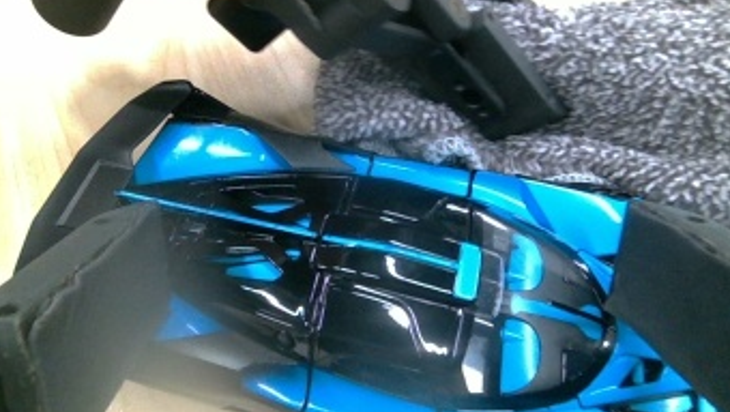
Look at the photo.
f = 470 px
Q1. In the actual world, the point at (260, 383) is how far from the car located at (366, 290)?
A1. 27 mm

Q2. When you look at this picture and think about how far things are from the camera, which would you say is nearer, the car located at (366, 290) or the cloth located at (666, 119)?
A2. The car

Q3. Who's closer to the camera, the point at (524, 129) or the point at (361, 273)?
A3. The point at (361, 273)

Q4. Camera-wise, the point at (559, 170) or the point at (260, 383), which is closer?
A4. The point at (260, 383)

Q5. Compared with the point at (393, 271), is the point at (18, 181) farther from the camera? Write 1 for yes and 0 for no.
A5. 1

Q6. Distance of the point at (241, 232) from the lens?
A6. 97 mm

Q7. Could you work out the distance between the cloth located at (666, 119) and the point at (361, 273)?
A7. 80 mm

